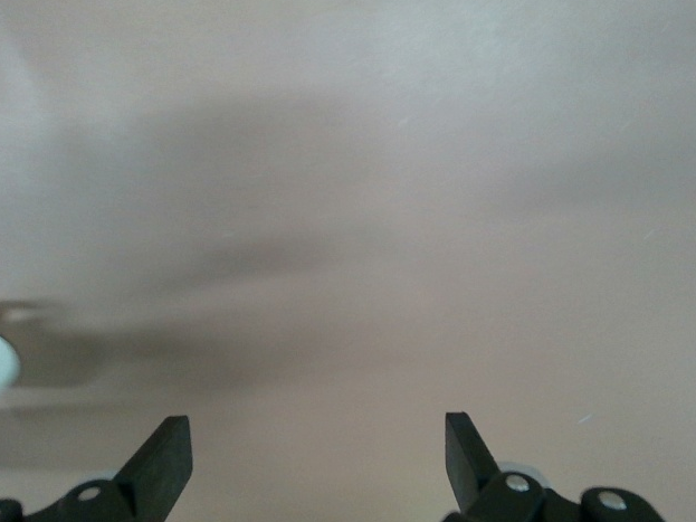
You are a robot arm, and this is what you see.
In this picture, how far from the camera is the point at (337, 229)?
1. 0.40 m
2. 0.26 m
1. 0.40 m
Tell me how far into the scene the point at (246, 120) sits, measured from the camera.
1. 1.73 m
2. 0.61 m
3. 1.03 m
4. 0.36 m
4. 0.36 m
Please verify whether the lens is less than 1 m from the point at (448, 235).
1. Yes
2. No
1. Yes
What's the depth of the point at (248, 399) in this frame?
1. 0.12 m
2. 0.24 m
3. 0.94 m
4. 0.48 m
4. 0.48 m
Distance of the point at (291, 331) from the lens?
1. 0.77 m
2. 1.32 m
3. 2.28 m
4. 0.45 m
4. 0.45 m
